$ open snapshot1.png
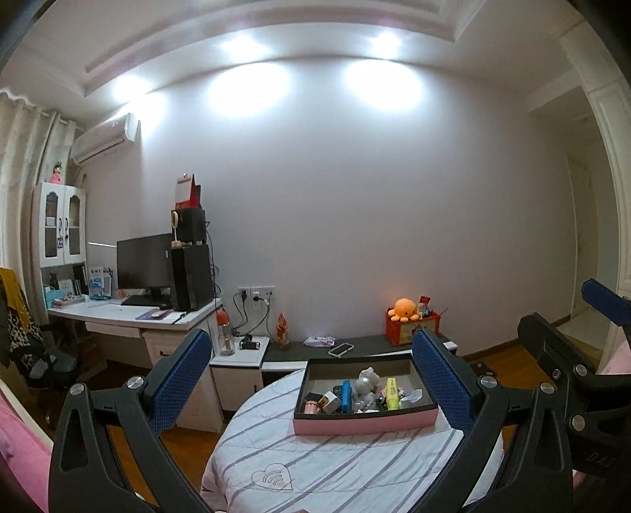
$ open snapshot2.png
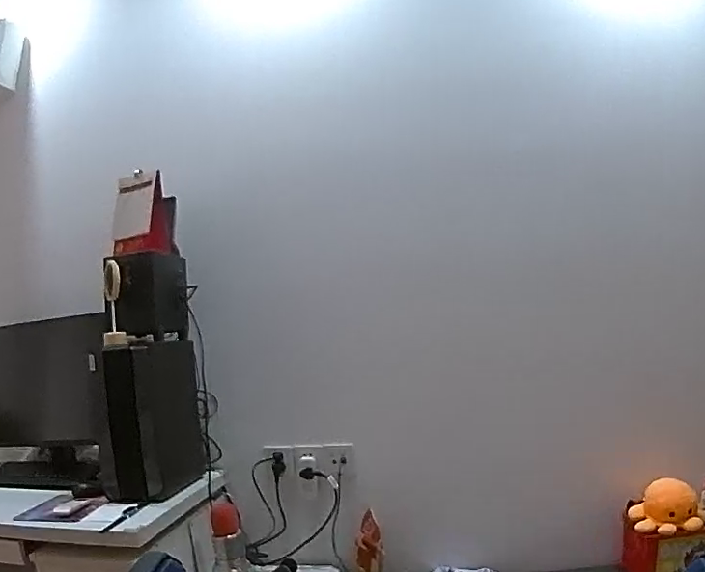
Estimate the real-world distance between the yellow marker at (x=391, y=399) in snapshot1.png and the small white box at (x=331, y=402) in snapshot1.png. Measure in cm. 12.2 cm
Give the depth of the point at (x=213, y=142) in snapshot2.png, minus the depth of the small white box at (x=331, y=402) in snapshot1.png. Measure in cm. 121.5 cm
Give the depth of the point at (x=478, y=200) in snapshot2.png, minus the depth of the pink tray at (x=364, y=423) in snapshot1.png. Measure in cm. 115.6 cm
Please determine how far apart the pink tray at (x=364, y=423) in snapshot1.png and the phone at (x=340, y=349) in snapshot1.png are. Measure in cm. 105.7 cm
